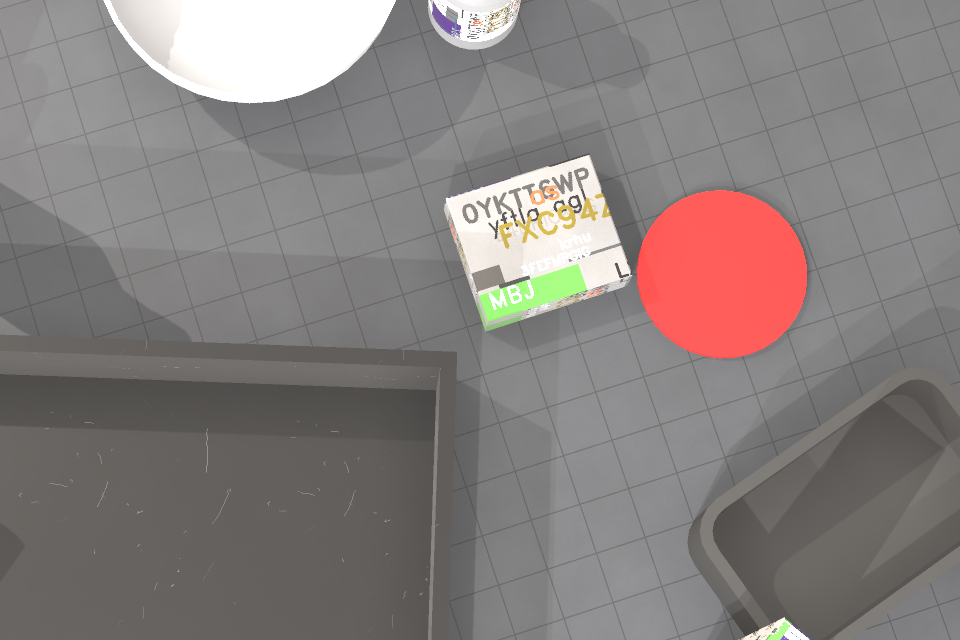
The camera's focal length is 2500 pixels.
the box at (537, 242) range from camera (meters) = 1.39
gripper opening for the box at (537, 242) (meters) = 0.09
breadth of the coaster (meters) = 0.10
the box at (537, 242) ↔ the coaster at (721, 274) distance (meters) = 0.11
